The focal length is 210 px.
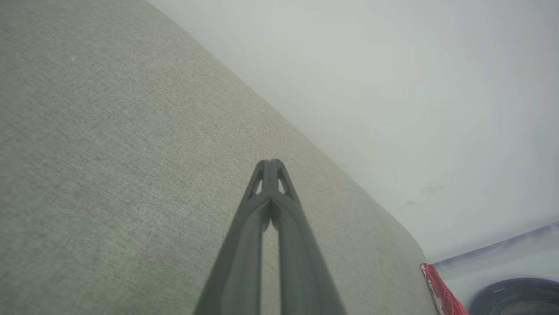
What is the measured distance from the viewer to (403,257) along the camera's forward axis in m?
0.444

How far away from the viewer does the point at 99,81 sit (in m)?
0.194

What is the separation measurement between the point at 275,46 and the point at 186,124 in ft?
1.422

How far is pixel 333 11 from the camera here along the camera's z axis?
515 millimetres

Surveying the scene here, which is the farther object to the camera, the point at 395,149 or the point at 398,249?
the point at 395,149

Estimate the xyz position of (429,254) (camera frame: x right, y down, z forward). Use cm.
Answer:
(74.9, 52.2, 104.6)

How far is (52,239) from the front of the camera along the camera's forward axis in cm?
12.0

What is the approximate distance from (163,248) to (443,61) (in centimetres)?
71.6

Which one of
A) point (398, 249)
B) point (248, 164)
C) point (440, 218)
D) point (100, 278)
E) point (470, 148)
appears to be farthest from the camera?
point (440, 218)

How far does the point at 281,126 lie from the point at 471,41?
1.767 ft

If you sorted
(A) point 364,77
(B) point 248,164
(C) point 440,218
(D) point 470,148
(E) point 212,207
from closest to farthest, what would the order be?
(E) point 212,207 < (B) point 248,164 < (A) point 364,77 < (D) point 470,148 < (C) point 440,218

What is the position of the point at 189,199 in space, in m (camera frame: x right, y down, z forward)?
(-0.082, 0.045, 0.192)

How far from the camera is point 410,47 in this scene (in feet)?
1.766

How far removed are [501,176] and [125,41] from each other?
1.107 m

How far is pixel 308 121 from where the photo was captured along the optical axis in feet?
2.275

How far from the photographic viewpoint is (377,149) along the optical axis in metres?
0.723

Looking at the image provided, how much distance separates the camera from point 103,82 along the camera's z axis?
0.644 feet

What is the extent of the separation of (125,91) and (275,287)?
24.3cm

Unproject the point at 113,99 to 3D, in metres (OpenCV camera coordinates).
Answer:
(-0.154, -0.047, 0.193)

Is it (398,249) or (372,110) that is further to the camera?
(372,110)

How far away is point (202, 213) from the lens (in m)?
0.194

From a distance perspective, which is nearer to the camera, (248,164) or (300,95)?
(248,164)

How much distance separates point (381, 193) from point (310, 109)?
0.456 metres
